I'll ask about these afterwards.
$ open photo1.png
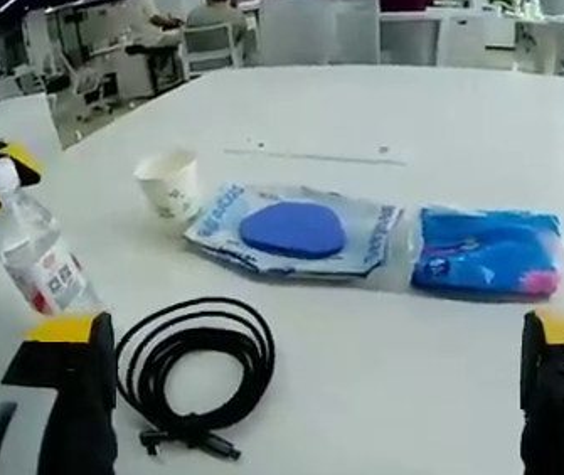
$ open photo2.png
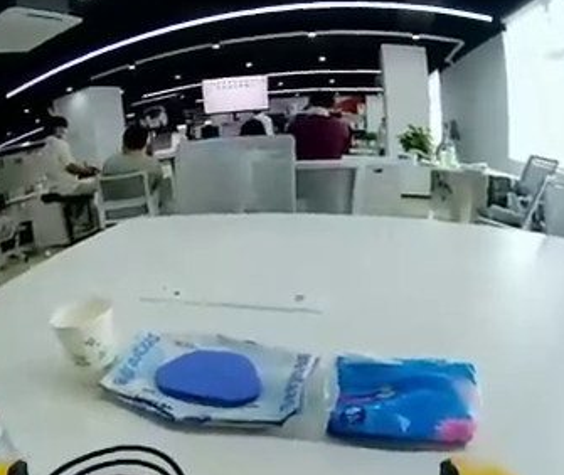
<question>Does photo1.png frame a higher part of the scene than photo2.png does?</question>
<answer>no</answer>
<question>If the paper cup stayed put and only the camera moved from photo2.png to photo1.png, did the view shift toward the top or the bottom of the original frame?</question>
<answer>the bottom</answer>
